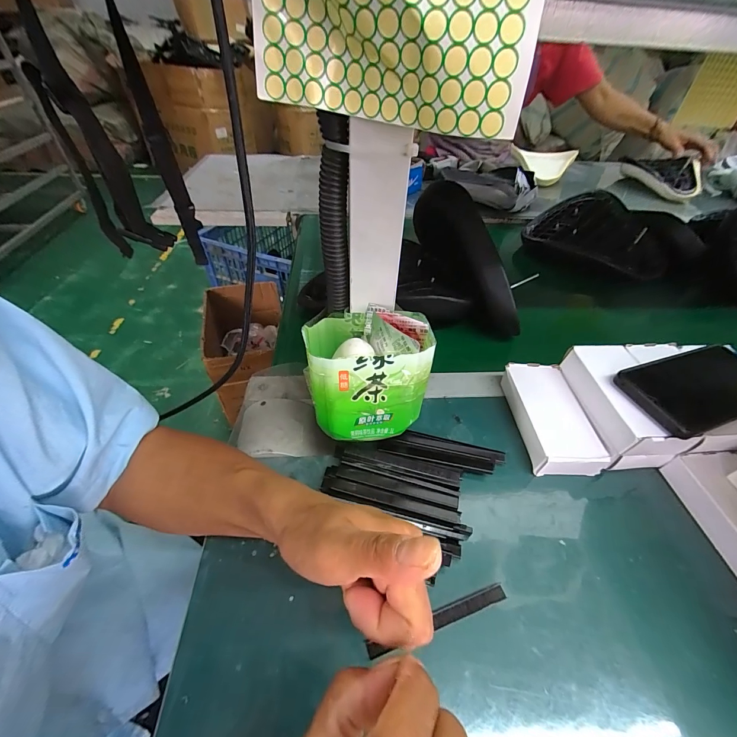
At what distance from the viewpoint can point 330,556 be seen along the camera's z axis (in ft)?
0.503

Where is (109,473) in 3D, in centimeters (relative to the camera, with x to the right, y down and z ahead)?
(-21.1, 8.6, 27.0)

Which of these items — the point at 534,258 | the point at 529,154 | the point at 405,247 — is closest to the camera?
the point at 405,247

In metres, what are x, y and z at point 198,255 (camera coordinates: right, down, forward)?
(-0.312, -0.208, 0.607)

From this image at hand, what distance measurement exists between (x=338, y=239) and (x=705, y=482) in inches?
15.71

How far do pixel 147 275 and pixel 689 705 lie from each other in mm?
2546

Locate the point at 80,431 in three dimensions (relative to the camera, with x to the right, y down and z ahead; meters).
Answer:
(-0.206, 0.045, 0.237)

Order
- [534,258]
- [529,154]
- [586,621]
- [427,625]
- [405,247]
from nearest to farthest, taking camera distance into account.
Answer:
[427,625] → [586,621] → [405,247] → [534,258] → [529,154]

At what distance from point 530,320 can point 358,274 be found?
0.435m

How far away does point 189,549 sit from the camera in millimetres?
395

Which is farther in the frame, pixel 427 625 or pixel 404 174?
pixel 404 174

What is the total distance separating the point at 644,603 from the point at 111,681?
468 millimetres

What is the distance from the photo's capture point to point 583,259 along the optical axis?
667 millimetres

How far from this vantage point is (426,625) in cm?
15.0

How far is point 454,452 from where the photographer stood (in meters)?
0.338

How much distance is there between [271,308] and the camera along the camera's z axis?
132.9 centimetres

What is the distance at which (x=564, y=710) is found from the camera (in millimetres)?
215

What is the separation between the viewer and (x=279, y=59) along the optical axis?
178 millimetres

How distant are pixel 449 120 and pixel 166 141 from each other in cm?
48.4

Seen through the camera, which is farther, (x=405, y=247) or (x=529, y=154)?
(x=529, y=154)

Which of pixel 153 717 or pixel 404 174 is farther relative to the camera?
pixel 153 717

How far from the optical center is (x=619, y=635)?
0.797 ft

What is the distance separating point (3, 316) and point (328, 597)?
0.295 m
